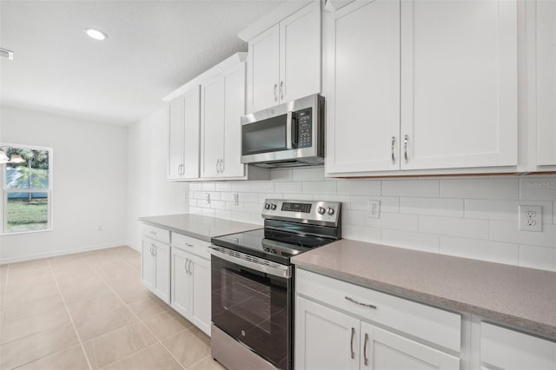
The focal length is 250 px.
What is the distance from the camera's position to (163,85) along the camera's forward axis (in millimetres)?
3104

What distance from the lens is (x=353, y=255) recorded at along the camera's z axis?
54.2 inches

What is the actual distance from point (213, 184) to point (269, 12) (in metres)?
1.84

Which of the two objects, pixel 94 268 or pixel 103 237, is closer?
pixel 94 268

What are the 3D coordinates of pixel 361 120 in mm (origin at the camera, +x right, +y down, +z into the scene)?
(466, -360, 1386)

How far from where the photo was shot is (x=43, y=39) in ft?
6.91

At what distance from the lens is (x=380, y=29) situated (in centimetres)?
132

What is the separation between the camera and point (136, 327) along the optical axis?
2260 mm

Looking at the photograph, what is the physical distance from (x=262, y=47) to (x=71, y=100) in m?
3.35

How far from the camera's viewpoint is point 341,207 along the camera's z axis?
5.90ft

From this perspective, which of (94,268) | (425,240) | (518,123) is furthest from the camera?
(94,268)

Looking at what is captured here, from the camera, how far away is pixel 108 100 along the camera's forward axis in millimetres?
3600

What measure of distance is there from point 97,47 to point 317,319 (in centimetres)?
281

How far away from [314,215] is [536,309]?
3.96 feet

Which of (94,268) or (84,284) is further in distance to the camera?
(94,268)

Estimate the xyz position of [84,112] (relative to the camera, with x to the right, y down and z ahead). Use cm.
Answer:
(-325, -122, 419)

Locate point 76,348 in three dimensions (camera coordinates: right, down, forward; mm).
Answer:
(-1590, 1295, 1972)

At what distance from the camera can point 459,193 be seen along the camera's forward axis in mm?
1369

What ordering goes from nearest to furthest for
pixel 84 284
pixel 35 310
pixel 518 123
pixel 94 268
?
pixel 518 123
pixel 35 310
pixel 84 284
pixel 94 268

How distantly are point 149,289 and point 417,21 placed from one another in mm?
3259

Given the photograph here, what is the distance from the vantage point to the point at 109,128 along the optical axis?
16.4 feet

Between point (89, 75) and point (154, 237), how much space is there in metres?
1.96

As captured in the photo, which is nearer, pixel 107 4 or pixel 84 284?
pixel 107 4
